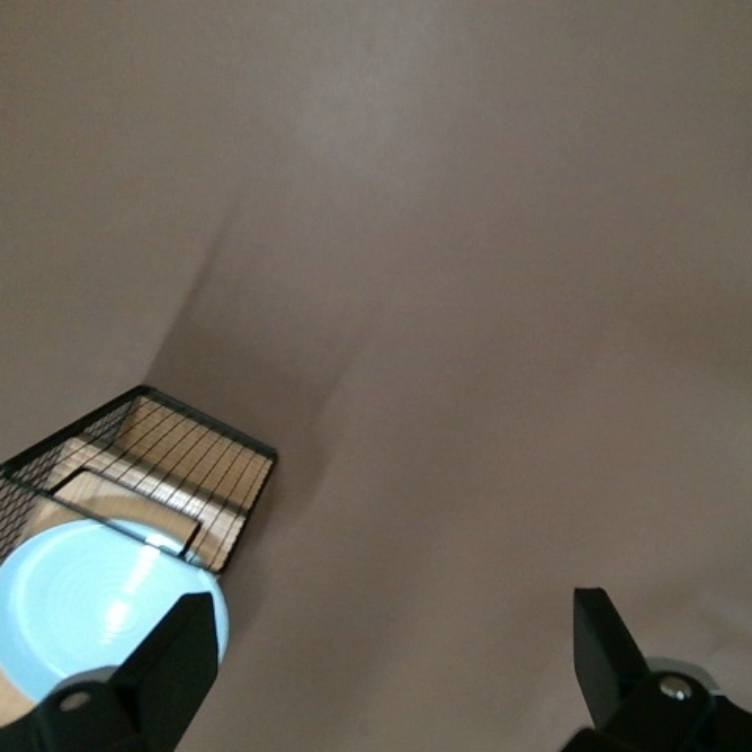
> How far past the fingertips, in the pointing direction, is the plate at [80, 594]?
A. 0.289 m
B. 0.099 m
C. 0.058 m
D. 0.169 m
A. 0.289 m
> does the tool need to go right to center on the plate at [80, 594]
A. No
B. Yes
A. No
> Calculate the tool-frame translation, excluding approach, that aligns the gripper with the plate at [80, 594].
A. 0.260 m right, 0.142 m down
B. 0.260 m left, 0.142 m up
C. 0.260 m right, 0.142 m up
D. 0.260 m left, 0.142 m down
D. 0.260 m left, 0.142 m down
